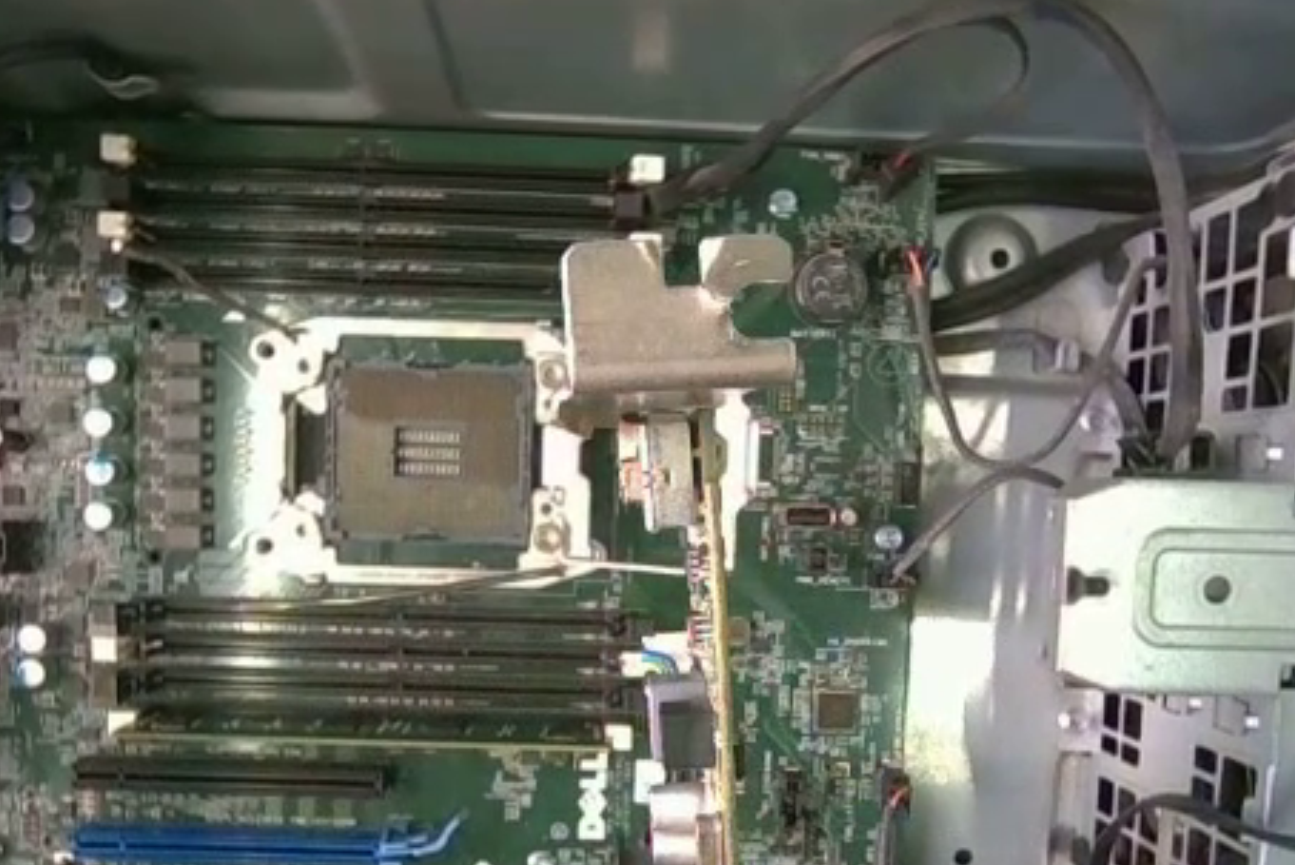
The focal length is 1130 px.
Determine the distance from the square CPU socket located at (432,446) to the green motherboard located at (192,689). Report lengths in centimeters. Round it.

approximately 10 centimetres

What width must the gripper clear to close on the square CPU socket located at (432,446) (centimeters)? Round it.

approximately 6 centimetres

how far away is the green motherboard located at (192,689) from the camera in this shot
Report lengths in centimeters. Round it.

approximately 32 centimetres

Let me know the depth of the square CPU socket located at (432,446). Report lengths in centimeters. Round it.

approximately 32 centimetres

